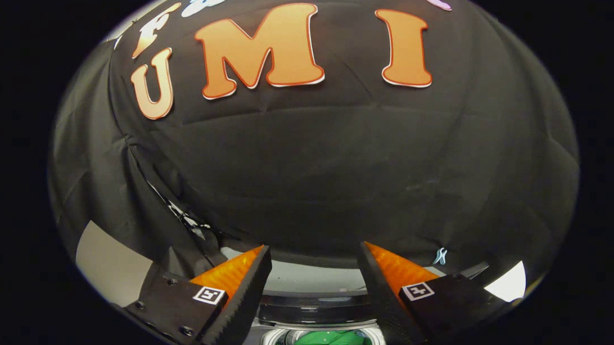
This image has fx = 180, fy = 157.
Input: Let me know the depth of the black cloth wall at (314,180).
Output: about 61.9 cm
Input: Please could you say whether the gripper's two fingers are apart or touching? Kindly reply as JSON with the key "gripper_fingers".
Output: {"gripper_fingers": "apart"}
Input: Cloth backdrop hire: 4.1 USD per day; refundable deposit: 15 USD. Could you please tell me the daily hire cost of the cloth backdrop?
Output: 4.1 USD per day
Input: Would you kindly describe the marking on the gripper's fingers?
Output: Each finger has a square black-and-white marker on it.
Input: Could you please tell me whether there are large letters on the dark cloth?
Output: Yes, there are.
